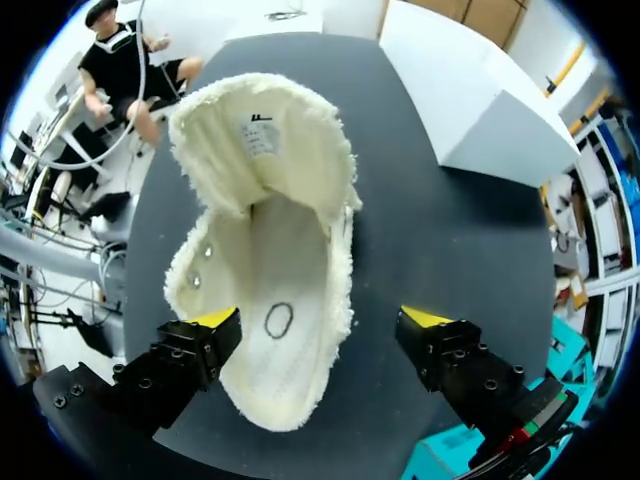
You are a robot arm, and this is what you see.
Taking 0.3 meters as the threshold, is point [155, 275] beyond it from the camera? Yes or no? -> no
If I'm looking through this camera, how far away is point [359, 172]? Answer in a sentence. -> Looking through the camera, point [359, 172] is about 0.219 meters away.
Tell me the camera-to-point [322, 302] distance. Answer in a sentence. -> The camera sees point [322, 302] at a depth of 0.174 meters.
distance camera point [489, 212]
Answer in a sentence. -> Point [489, 212] has a depth from the camera of 0.217 meters.
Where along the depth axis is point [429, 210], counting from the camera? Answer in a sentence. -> Measured from the camera, point [429, 210] is 0.212 meters away.
